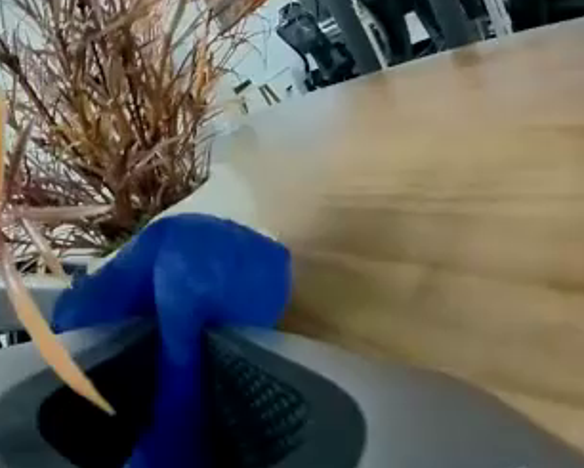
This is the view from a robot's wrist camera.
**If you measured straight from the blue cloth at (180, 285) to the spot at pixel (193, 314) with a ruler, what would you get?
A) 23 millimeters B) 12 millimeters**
B

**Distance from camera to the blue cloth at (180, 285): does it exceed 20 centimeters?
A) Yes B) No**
B

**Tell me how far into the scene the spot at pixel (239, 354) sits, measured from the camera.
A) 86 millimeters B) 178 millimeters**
A

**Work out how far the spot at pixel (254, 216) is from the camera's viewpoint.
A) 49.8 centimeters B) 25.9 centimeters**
B

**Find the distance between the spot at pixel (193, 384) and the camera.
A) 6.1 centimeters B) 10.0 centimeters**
B

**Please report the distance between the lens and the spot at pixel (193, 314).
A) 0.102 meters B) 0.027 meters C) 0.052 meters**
A

